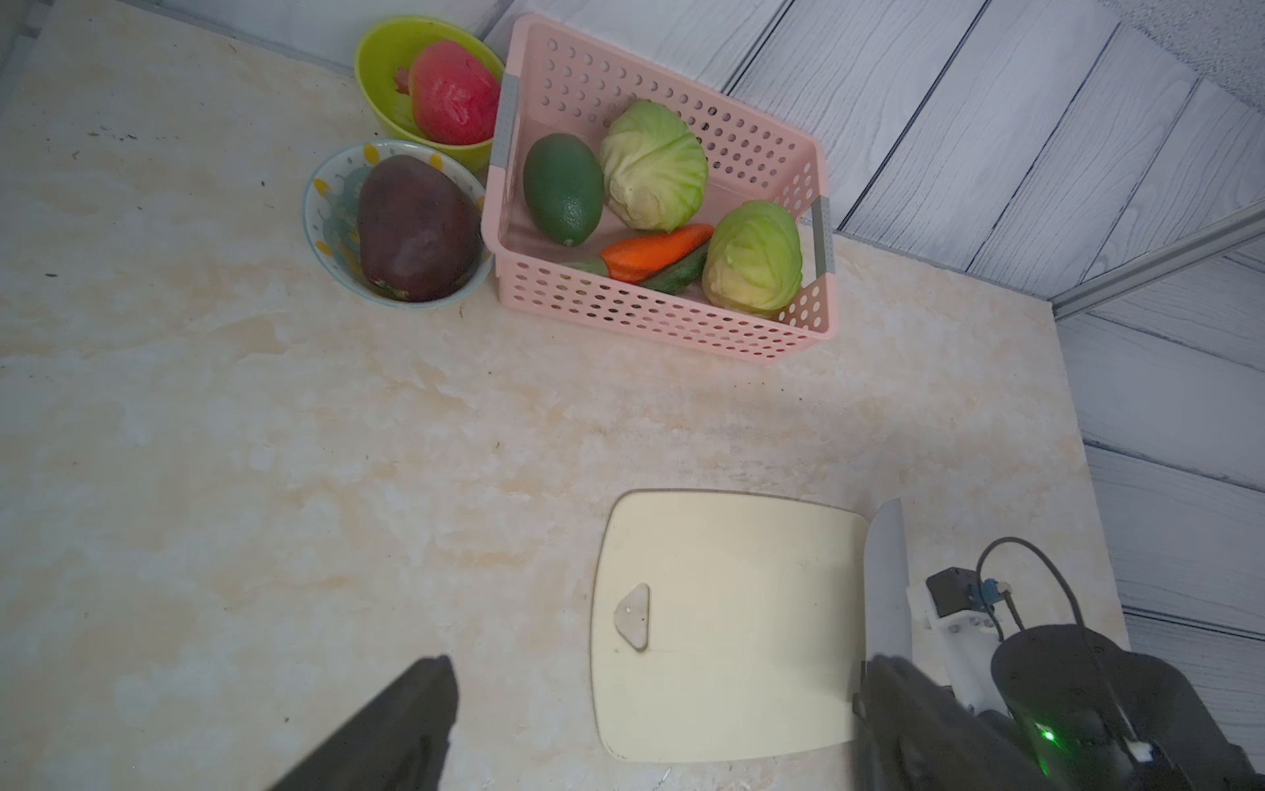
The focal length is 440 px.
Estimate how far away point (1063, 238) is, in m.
0.592
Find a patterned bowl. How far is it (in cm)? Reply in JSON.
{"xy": [331, 199], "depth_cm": 30.0}
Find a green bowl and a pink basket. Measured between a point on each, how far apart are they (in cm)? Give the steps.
Green bowl: pixel (393, 42), depth ≈ 35.0 cm
Pink basket: pixel (568, 86), depth ≈ 39.2 cm
Difference in the image plane ≈ 13.3 cm
Depth difference = 39.2 - 35.0 = 4.2 cm
Distance = √(difference in the image plane² + depth difference²) = √(13.3² + 4.2²) = 13.9 cm
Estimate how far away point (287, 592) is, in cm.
27.5
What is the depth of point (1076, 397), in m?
0.650
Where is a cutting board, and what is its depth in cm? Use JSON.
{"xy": [727, 677], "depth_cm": 35.9}
